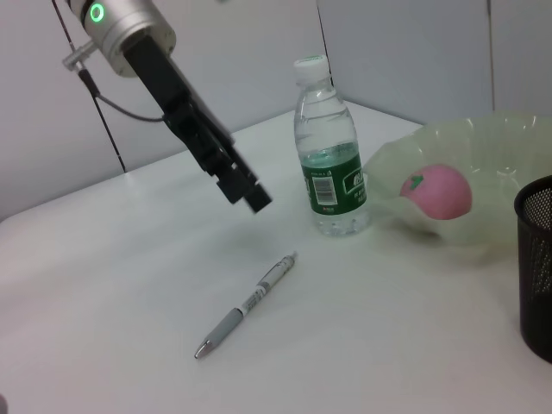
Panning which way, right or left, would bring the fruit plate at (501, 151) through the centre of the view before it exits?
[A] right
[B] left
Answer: A
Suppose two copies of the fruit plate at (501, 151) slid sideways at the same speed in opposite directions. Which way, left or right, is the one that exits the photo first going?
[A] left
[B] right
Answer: B
